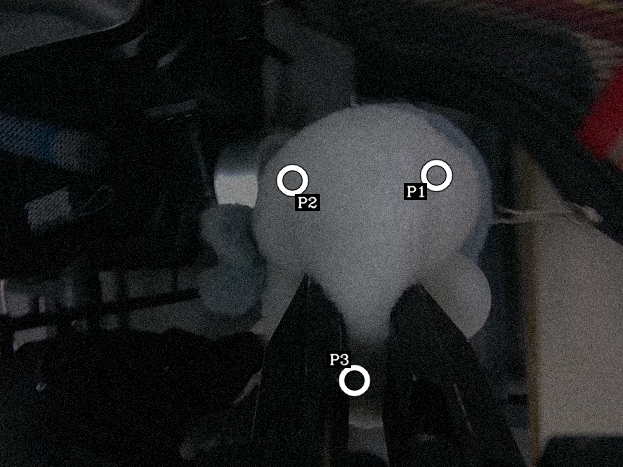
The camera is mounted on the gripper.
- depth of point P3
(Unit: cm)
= 7.5
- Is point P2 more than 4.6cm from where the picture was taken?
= yes
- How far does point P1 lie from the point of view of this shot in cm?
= 7.8
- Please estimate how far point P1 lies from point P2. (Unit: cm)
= 3.0
